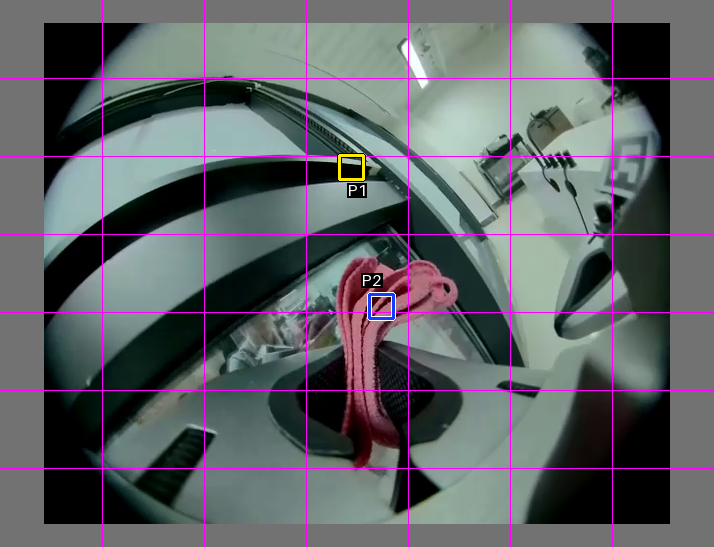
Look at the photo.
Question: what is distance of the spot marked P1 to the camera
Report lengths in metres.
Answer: 0.212 m

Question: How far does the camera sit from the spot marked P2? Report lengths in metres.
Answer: 0.101 m

